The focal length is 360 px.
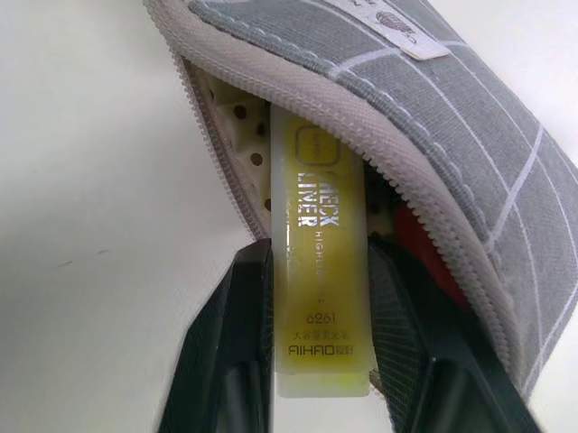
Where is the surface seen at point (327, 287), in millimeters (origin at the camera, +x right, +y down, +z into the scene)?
(11, 17, 88)

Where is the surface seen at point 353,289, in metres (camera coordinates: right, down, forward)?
(0.017, 0.018, 0.088)

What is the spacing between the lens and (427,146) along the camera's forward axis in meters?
0.068

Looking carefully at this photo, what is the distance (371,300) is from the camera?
0.087 metres

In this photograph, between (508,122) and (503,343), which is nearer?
(503,343)

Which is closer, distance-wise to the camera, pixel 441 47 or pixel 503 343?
pixel 503 343

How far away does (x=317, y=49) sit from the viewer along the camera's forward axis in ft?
0.240

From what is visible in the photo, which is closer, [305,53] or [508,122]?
[305,53]

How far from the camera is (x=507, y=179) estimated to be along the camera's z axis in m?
0.082

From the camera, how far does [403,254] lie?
0.268 feet

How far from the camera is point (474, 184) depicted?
7.1cm

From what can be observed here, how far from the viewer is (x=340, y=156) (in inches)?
3.61

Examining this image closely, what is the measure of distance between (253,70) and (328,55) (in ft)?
0.052

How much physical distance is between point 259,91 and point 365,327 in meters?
0.060

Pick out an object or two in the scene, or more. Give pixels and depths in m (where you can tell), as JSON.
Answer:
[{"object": "marker", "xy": [425, 247]}, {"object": "highlighter", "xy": [318, 288], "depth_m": 0.088}]

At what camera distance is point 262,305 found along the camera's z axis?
0.068m
